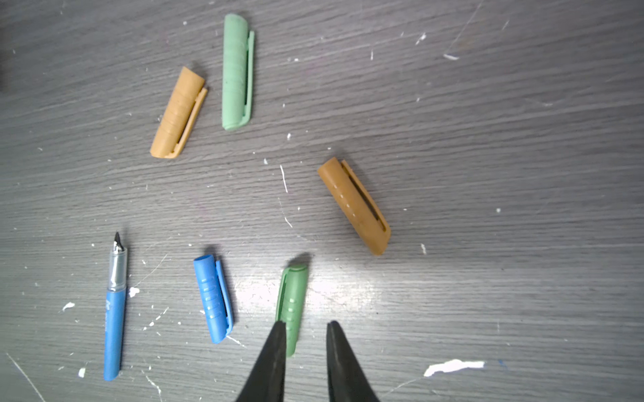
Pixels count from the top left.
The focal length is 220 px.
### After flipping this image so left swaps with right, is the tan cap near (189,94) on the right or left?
right

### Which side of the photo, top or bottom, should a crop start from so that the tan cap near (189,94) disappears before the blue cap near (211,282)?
top

